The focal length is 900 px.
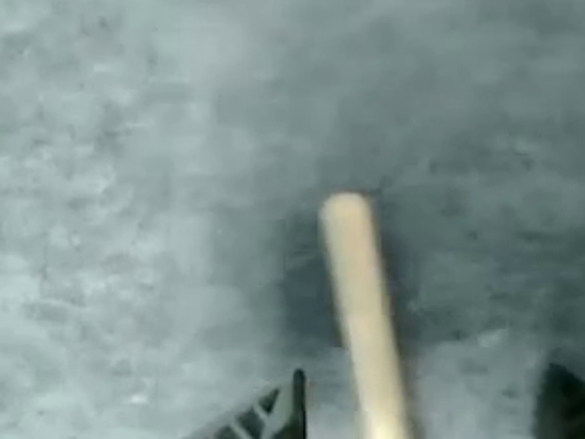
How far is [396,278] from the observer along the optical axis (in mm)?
115

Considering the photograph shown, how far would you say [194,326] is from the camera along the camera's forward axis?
12.2 centimetres

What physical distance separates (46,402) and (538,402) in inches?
2.66

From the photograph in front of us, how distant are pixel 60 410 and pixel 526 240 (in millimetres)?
68

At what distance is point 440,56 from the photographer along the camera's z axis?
0.11 meters

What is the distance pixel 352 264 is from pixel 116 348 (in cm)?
3.5

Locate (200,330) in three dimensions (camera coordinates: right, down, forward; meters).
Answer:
(-0.012, 0.015, 0.122)

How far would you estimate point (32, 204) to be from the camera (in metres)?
0.12

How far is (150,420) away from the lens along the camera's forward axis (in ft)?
0.42

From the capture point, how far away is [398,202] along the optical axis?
11.2 centimetres

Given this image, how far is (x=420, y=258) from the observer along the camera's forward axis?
0.11 m

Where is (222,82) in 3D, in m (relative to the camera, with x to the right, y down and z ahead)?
(-0.008, -0.017, 0.112)

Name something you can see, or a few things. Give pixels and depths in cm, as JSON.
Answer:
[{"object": "loose wooden chopstick", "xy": [376, 352], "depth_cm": 11.6}]

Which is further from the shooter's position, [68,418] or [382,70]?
[68,418]

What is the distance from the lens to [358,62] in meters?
0.11
